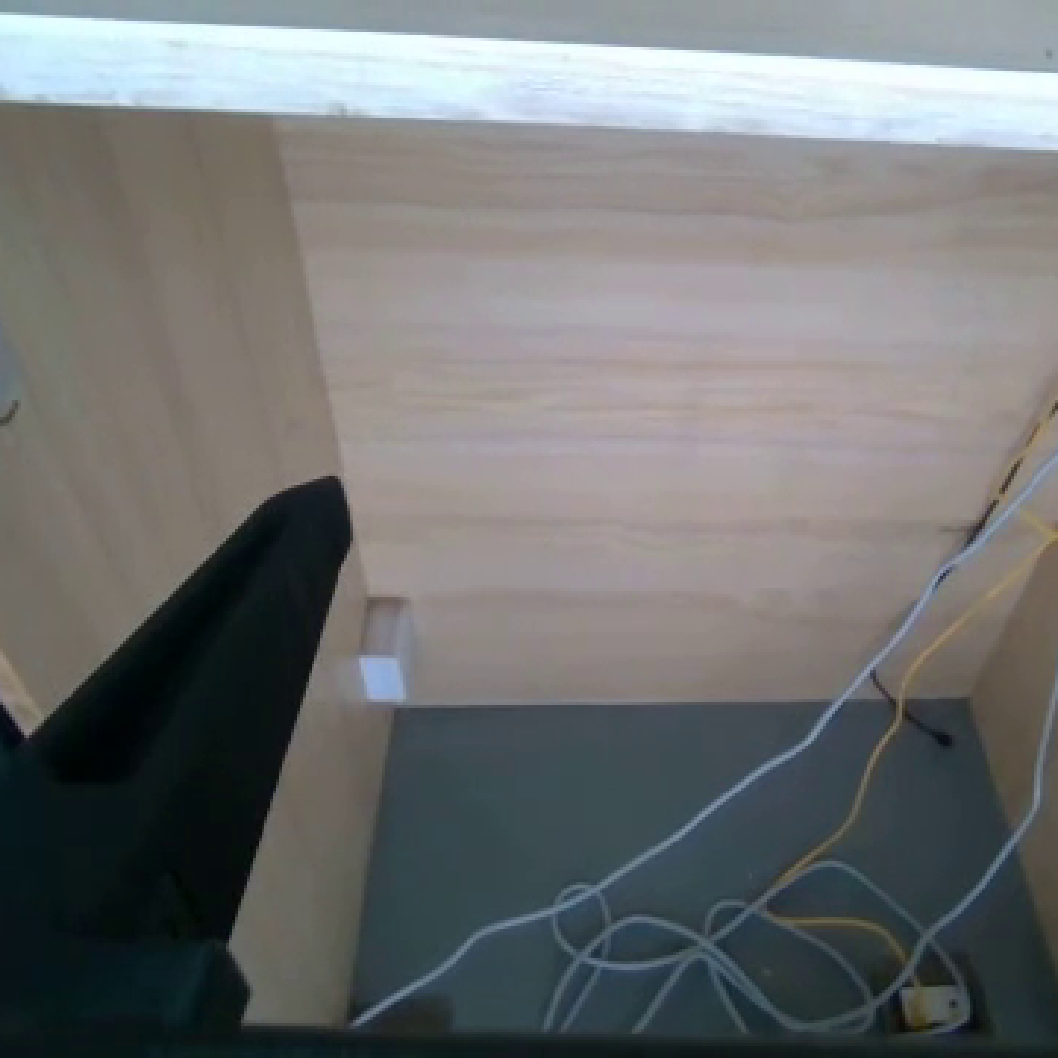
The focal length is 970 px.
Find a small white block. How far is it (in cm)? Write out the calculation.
Position in the image: (383, 659)
Edges: (386, 598), (386, 703)
Span in the image = 703 - 598 = 105 px
Actual span ~ 11.9 cm
Distance from the camera = focal length * actual span / span in the image = 970 * 11.9 / 105 = 109.9 cm
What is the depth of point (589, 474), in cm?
98.6
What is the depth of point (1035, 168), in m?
0.777
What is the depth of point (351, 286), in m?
0.816
